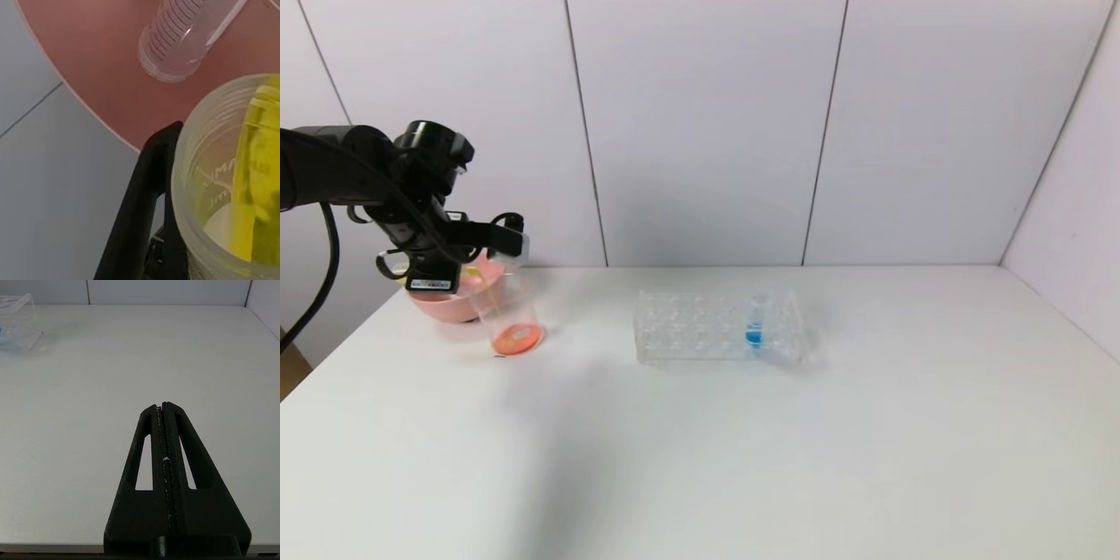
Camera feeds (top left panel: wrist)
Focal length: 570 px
Operator: Please tell me the depth of the spot at pixel (31, 72) as seen from the camera. Measure in meters. Leave out the unit.
Robot: 0.411
Operator: Could you tell me how far apart the spot at pixel (256, 51) and the spot at pixel (147, 26) really are, in meters? Leave out the unit.
Robot: 0.053
Operator: So how much further back is the spot at pixel (33, 88) than the spot at pixel (256, 51), then, in meters? Leave out the unit.
Robot: 0.154
Operator: Is it more than 1 m from the camera to the spot at pixel (78, 256)? (yes/no)
Robot: no
